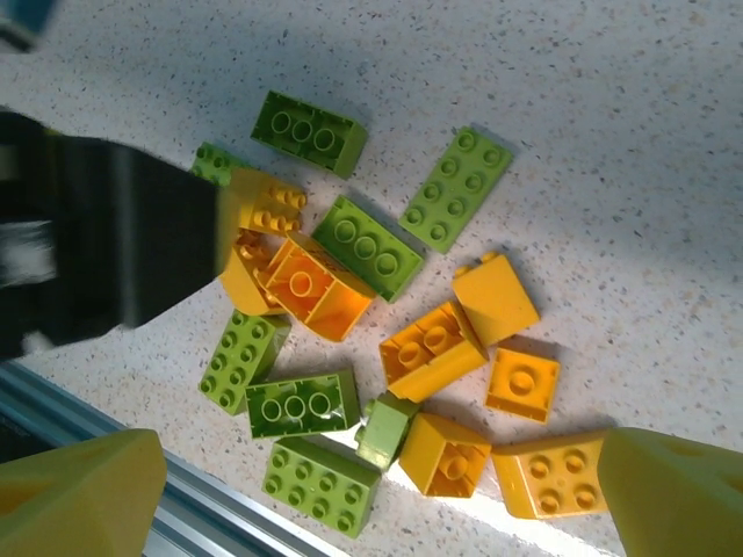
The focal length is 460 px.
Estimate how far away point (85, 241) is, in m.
0.136
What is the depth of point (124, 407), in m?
0.334
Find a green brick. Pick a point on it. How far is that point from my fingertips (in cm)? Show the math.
Where the fingertips would meet: pixel (379, 451), depth ≈ 9.3 cm
Green brick: pixel (473, 163), depth ≈ 24.1 cm
Ahead = object depth - fingertip depth = 24.1 - 9.3 = 14.8 cm
Right of the fingertips ≈ 5.2 cm
Down from the fingertips ≈ -9.8 cm
Total distance = √(ahead² + right² + down²) = √(14.8² + 5.2² + (-9.8)²) = 18.5 cm
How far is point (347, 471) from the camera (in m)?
0.255
